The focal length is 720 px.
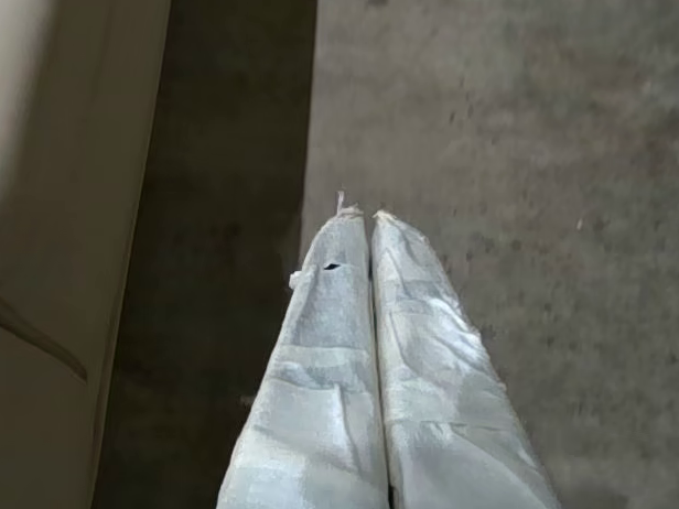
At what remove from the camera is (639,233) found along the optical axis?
0.743m

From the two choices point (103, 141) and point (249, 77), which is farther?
point (249, 77)

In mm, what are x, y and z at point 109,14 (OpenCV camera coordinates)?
(-134, -138, 409)

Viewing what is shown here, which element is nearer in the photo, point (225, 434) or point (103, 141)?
point (103, 141)

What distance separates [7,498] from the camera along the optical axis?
0.331 metres

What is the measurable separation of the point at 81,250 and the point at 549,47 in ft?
1.986

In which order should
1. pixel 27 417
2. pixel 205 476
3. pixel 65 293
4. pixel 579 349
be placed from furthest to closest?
pixel 579 349 → pixel 205 476 → pixel 65 293 → pixel 27 417

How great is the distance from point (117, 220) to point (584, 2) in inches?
24.38

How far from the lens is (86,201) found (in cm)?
39.9

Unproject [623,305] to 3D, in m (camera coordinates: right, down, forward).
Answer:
(0.275, 0.051, 0.715)

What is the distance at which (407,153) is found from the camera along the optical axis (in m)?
0.763

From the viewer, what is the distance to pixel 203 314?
2.258 feet

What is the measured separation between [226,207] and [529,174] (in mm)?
316

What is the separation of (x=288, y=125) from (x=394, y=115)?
114mm

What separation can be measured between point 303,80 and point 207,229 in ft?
0.660

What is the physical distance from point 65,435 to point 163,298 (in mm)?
276

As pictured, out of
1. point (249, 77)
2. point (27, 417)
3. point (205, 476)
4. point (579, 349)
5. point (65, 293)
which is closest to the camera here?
point (27, 417)

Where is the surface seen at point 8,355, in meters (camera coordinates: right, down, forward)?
(-0.161, 0.049, 0.337)

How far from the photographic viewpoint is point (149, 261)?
2.304 feet

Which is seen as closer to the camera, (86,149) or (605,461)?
(86,149)

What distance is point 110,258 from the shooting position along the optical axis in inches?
18.66

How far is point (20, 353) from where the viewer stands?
0.351 meters

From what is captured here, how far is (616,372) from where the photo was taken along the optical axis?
0.693m
